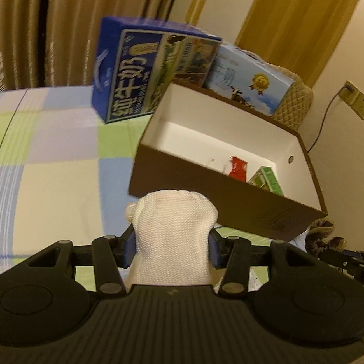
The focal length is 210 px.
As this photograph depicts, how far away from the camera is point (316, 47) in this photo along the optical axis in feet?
1.954

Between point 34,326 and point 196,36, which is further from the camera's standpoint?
point 196,36

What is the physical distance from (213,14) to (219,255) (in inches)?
34.95

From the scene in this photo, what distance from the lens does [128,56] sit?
324 millimetres

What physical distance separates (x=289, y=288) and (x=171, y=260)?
3.06 inches

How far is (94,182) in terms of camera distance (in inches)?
13.19

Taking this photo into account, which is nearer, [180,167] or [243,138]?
[180,167]

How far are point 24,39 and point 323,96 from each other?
5.624 feet

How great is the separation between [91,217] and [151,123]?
0.179 meters

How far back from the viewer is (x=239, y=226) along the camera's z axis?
36.0 cm

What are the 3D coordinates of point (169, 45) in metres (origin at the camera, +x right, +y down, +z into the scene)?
(-0.023, -0.275, 0.358)

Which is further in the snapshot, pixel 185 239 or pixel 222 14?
pixel 222 14

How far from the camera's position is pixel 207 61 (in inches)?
18.35

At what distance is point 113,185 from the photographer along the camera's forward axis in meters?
0.344

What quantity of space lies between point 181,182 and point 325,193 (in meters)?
0.824

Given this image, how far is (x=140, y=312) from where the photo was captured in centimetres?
5.0

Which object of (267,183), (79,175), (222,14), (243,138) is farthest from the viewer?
(222,14)

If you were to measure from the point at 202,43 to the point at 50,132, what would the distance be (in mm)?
393

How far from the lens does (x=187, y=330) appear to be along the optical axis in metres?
0.044

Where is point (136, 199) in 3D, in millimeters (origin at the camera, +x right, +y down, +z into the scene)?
(-76, 29, 344)

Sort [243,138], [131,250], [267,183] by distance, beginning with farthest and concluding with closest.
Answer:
[243,138] > [267,183] > [131,250]

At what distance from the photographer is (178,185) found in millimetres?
301

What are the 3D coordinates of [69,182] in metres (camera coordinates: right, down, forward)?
(-0.190, 0.002, 0.316)
